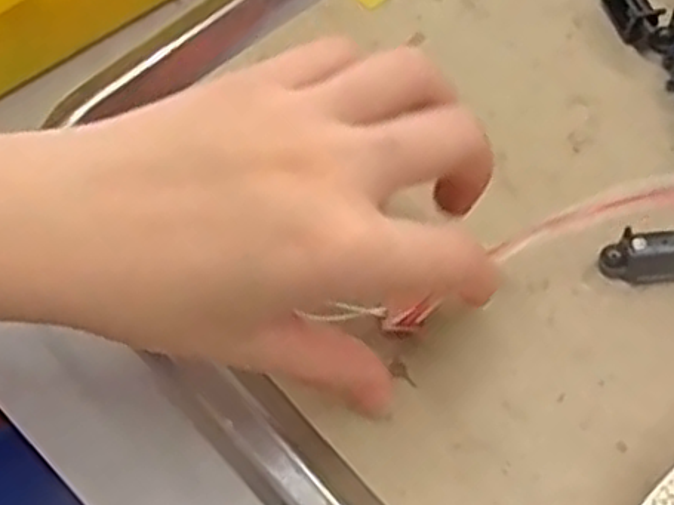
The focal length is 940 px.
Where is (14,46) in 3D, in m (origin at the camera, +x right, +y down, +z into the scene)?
(-0.124, -0.080, 0.378)

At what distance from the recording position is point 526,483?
29.4cm

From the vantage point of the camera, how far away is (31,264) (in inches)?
9.76

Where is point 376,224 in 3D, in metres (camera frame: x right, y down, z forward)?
(0.011, -0.008, 0.251)

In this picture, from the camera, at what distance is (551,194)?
338mm

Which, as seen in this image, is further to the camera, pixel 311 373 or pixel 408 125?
pixel 311 373

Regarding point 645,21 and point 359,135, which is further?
point 645,21

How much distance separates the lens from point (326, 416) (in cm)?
31.3

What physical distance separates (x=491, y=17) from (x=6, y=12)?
188 millimetres

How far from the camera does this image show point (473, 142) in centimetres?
26.4

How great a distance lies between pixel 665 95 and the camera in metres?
0.35

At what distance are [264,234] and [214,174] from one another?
2.0 centimetres

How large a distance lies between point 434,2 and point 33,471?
543 mm

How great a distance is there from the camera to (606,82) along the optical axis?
35.8cm

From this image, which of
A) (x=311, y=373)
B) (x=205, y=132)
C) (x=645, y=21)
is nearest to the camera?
(x=205, y=132)

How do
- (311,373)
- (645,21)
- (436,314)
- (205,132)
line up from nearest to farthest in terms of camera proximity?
1. (205,132)
2. (311,373)
3. (436,314)
4. (645,21)

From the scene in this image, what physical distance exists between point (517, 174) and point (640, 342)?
0.256ft

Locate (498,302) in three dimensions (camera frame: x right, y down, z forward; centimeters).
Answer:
(5.6, 1.7, 32.1)

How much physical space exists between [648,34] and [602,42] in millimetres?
19

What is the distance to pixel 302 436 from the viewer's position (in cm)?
31.3

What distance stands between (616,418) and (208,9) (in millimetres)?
226

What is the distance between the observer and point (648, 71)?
0.36 meters
